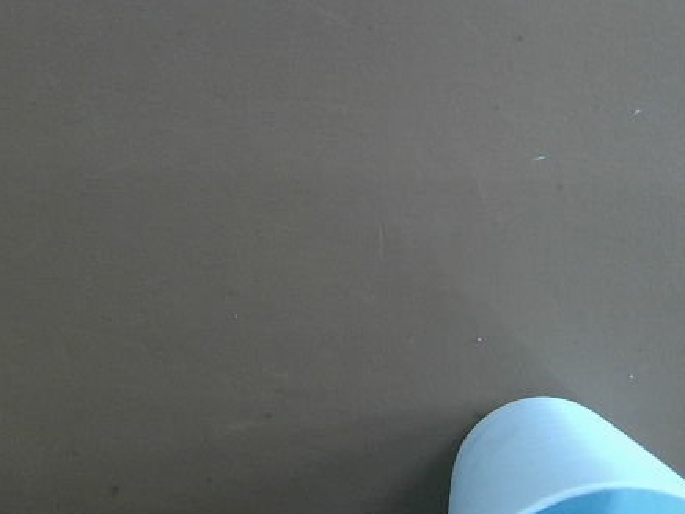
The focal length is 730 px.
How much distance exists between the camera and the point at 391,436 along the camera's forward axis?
0.793 feet

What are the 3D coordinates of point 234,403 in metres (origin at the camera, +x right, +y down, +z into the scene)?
(-0.035, 0.047, 0.243)

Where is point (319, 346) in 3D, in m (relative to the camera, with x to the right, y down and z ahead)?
(-0.007, 0.029, 0.239)

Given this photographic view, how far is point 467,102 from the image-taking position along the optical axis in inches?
8.87

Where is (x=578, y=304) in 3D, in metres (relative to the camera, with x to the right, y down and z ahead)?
(0.076, 0.015, 0.233)

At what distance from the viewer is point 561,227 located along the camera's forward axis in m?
0.229

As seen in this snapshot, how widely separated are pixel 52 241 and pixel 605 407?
0.609ft

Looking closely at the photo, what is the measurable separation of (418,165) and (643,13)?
0.277 feet

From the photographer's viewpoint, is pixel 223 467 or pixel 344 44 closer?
pixel 344 44

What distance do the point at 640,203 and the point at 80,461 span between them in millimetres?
199

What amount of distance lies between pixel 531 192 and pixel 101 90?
0.456 feet

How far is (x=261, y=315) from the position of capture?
9.38 inches

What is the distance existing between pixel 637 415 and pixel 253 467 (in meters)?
0.126

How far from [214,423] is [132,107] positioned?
0.342 feet

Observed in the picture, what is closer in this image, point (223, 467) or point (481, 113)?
point (481, 113)

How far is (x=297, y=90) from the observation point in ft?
0.747

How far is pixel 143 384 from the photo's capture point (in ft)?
0.798

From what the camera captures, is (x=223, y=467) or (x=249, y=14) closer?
(x=249, y=14)

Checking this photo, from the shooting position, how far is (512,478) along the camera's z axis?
6.84 inches

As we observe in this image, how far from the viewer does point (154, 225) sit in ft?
0.774

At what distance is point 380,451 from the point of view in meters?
0.243
